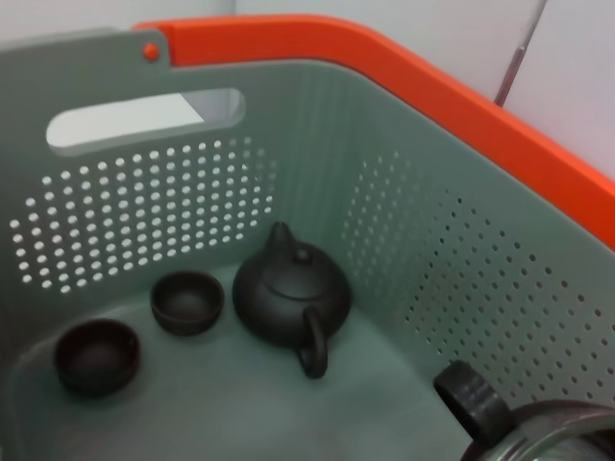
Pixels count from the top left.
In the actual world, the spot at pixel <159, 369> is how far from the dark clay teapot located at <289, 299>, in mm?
roughly 95 mm
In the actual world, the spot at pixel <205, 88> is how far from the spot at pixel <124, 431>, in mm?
roughly 204 mm
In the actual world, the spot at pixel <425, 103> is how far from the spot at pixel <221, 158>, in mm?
roughly 132 mm
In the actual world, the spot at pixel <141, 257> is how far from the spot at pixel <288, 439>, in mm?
roughly 151 mm
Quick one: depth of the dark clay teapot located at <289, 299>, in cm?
roughly 38.6 cm
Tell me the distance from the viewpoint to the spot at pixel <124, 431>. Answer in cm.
roughly 34.4 cm
